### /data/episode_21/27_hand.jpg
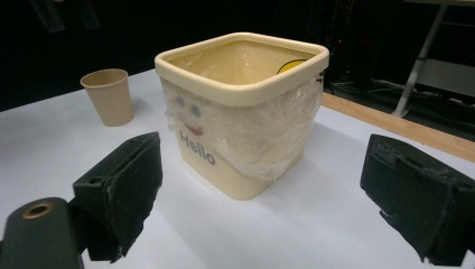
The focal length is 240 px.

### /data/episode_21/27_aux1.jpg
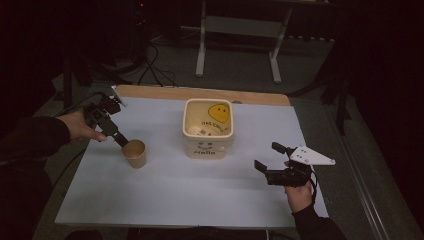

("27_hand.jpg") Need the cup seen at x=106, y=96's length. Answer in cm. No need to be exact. 10
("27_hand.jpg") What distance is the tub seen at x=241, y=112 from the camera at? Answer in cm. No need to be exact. 21
